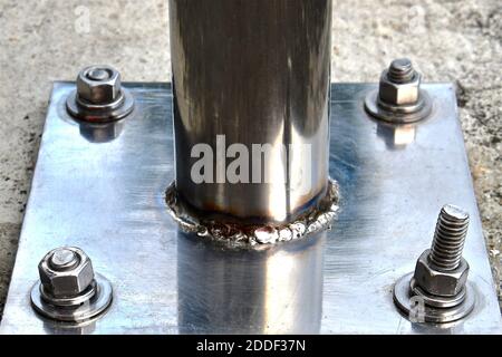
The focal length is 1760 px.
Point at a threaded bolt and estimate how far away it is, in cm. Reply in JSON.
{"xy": [449, 238], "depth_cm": 56.7}
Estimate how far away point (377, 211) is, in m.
0.624
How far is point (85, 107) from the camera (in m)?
0.673
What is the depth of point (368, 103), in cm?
67.9
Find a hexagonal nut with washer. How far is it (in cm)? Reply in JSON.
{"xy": [440, 277], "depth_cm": 57.2}
